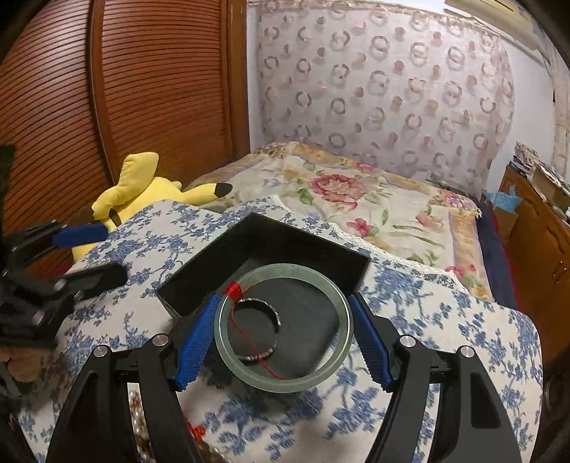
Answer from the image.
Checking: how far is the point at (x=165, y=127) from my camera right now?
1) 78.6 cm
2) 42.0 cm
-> 1)
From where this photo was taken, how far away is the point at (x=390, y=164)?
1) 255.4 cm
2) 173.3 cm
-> 2)
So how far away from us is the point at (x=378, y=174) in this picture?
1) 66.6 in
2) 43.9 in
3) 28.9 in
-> 2)
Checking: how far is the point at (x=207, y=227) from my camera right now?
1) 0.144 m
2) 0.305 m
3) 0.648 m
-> 2)
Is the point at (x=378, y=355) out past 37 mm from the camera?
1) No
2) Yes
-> 2)
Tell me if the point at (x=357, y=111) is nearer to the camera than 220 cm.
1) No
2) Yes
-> 2)
